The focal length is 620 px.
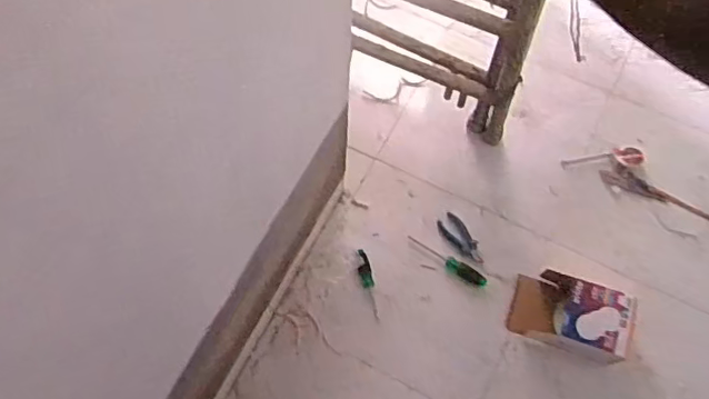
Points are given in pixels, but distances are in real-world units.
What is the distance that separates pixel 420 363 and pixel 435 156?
2.222 feet

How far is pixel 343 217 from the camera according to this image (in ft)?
6.049

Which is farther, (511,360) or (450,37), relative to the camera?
(450,37)

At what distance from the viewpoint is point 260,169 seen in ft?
3.379

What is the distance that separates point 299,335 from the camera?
167.0cm

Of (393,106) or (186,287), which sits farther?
(393,106)

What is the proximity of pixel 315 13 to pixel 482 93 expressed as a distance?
0.903 meters

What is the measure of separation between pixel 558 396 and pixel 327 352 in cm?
61.7

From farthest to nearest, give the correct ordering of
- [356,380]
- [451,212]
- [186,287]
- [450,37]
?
[450,37] → [451,212] → [356,380] → [186,287]

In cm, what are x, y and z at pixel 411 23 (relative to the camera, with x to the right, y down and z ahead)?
(21.2, -65.6, 232.8)

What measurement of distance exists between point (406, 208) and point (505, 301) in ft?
1.267

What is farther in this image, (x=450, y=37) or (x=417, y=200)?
(x=450, y=37)

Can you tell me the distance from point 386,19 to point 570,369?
1348 millimetres

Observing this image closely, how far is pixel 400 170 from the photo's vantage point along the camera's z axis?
6.531 feet

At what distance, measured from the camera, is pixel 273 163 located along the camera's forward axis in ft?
3.495

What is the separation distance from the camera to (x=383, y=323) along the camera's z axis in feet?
5.696

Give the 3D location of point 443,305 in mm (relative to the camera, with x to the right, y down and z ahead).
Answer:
(245, 291, 1749)

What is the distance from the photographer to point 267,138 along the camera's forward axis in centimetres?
99.6

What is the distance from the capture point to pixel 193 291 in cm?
103.4

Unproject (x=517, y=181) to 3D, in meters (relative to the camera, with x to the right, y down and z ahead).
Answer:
(0.527, -0.059, 2.062)

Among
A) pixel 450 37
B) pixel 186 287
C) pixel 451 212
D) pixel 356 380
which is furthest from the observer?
pixel 450 37

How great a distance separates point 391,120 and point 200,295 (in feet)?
3.714

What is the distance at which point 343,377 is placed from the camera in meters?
1.639
